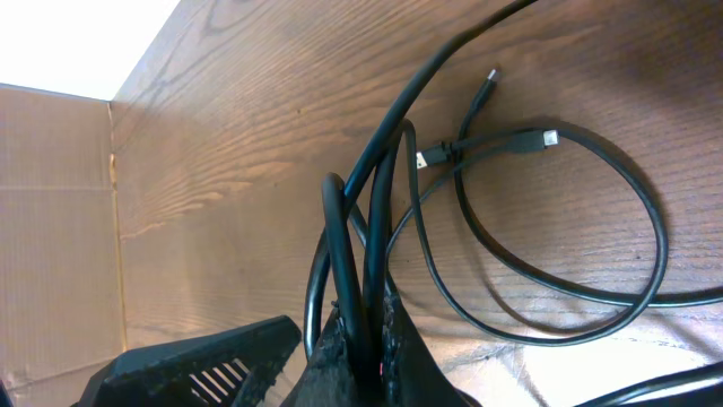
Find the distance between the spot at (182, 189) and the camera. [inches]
~23.6in

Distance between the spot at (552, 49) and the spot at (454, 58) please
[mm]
~66mm

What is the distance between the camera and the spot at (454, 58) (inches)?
~10.4in

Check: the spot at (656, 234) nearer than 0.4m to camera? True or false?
true

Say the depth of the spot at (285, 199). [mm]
~407mm

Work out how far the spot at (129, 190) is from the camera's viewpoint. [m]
~0.792m

